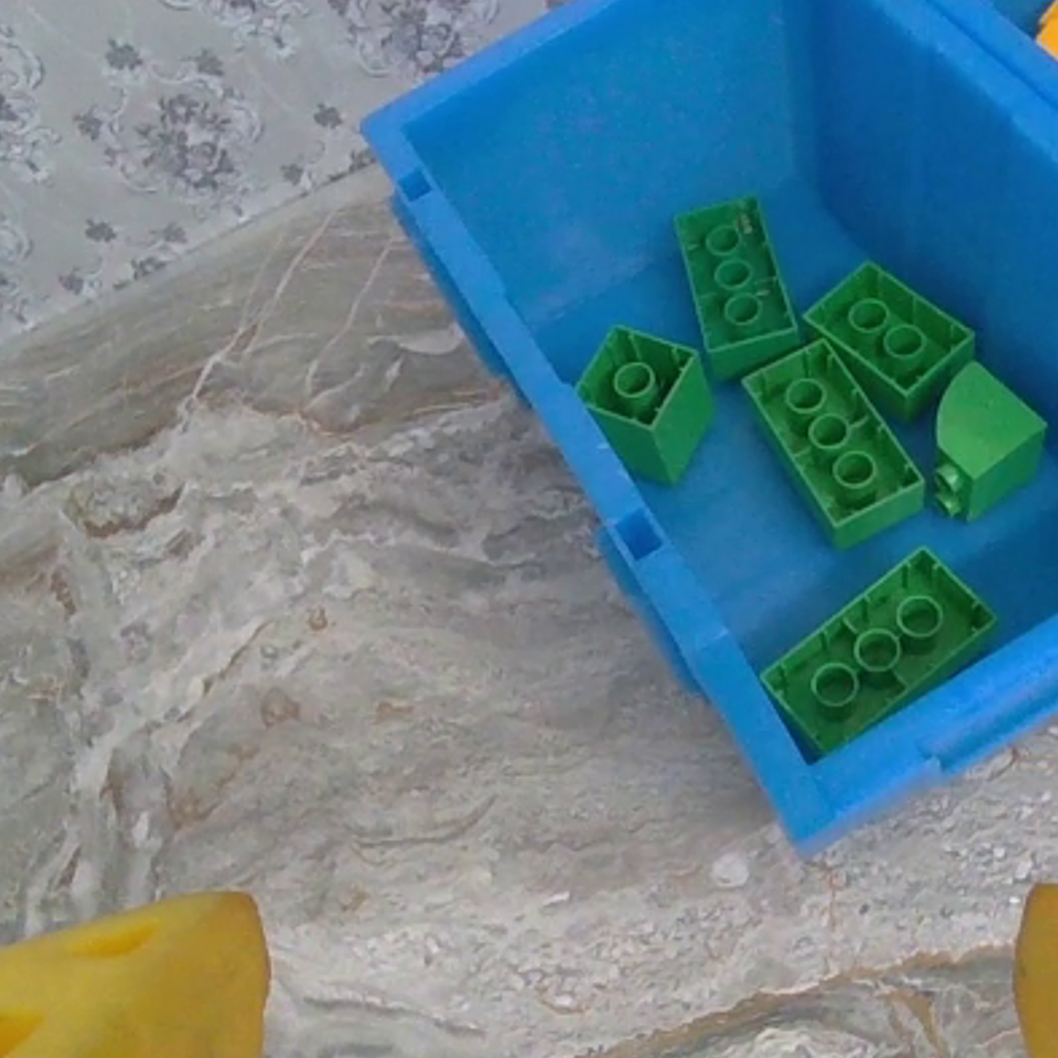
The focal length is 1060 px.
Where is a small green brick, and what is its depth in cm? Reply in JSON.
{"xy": [747, 315], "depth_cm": 37.4}
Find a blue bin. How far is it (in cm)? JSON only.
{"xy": [836, 65], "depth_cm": 33.7}
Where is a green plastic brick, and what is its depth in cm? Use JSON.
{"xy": [836, 444], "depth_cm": 35.2}
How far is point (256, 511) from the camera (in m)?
0.408
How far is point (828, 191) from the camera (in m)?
0.396
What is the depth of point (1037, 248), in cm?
29.1
